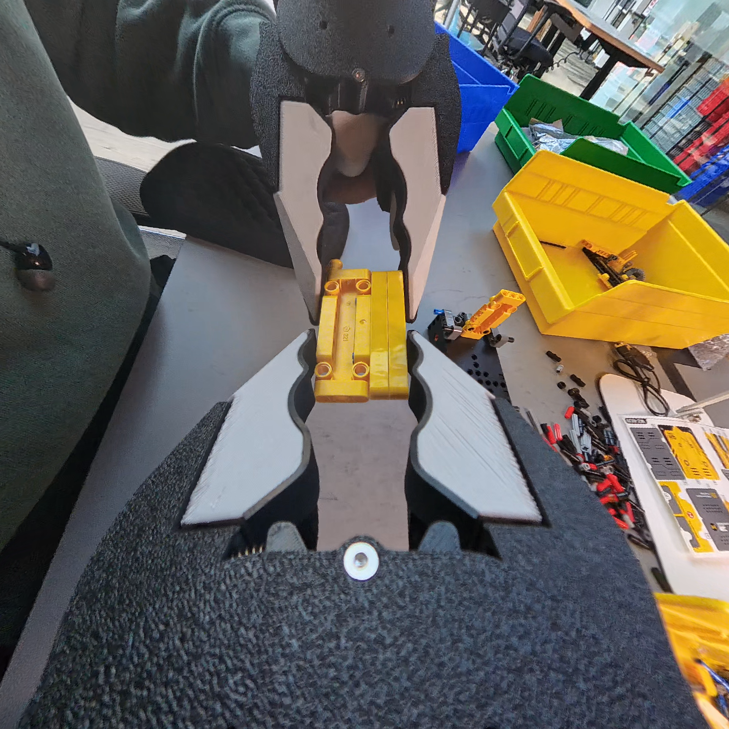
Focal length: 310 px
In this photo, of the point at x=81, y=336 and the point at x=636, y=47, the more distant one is the point at x=636, y=47.
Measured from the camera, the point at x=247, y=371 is 227 millimeters away.
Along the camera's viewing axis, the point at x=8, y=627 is 144 millimeters out.
